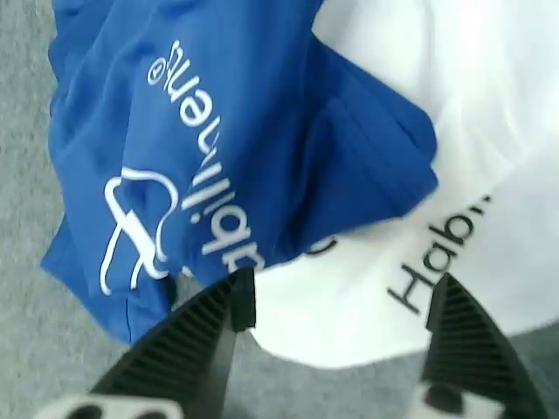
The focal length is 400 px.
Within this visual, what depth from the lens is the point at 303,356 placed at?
0.663 feet

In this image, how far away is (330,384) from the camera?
20.1 centimetres

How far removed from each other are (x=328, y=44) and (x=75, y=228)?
0.163 m

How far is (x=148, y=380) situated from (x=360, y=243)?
121mm

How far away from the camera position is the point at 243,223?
0.539ft

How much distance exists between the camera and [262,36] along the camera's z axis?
153 mm

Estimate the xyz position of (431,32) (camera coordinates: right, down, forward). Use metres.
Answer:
(0.064, -0.070, 0.160)

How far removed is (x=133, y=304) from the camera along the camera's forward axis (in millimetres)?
235

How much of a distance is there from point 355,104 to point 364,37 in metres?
0.027

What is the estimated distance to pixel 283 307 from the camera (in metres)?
0.201

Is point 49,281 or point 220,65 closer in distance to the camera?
point 220,65

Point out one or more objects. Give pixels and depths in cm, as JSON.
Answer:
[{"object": "blue shirt", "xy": [245, 131], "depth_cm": 15.5}, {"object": "white shirt", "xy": [454, 131], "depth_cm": 16.5}]

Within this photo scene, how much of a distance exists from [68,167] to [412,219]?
17.9cm

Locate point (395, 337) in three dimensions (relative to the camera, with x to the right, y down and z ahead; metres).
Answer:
(0.057, 0.060, 0.185)

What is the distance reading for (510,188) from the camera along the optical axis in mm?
163

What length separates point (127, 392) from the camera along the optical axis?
81 millimetres

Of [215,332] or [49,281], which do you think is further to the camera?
[49,281]

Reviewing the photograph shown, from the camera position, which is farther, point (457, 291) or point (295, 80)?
point (295, 80)
